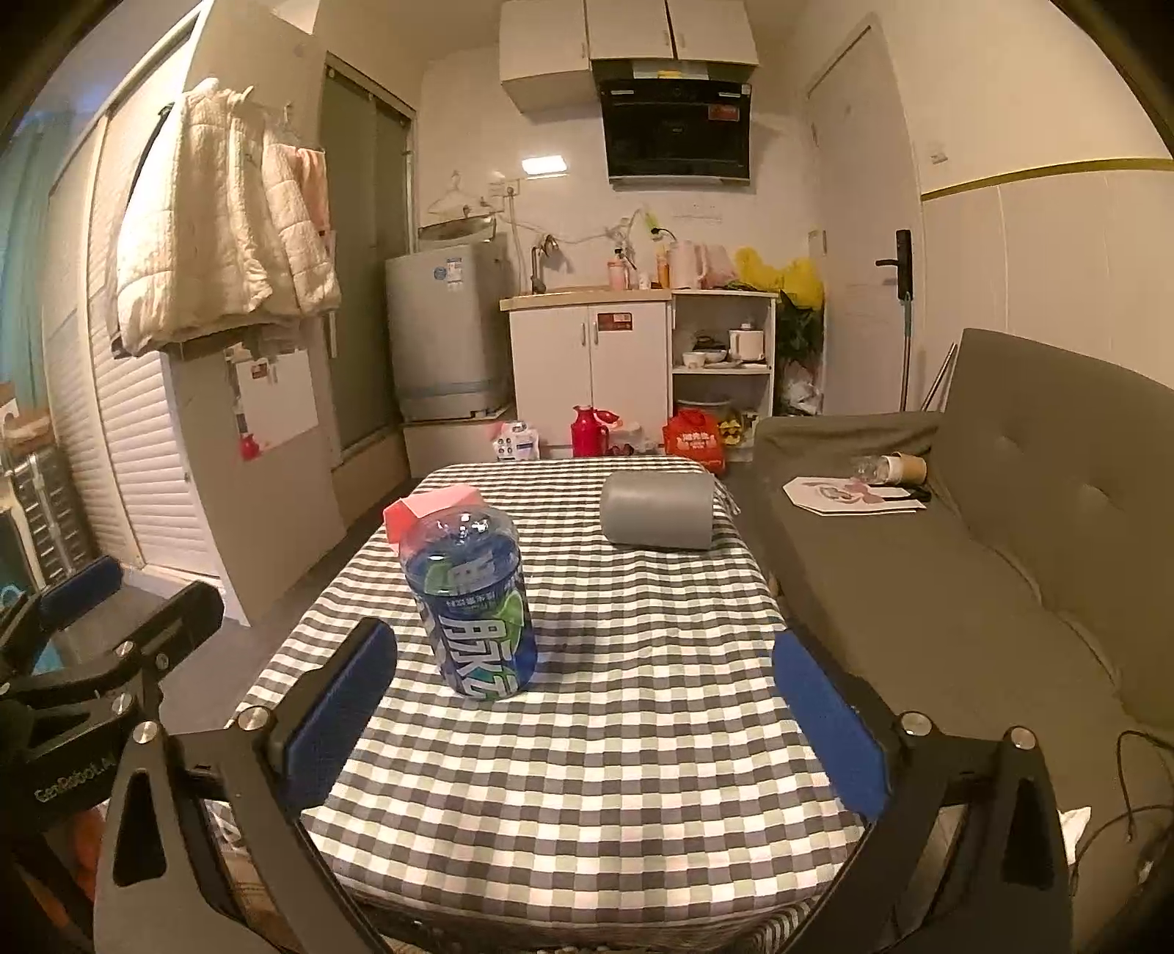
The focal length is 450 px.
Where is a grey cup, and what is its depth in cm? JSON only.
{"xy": [659, 508], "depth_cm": 39.9}
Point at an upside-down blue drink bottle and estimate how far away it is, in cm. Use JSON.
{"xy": [474, 606], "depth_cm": 23.5}
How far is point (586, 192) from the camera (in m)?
1.99
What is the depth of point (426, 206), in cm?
206.5
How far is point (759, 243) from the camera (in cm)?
197.6
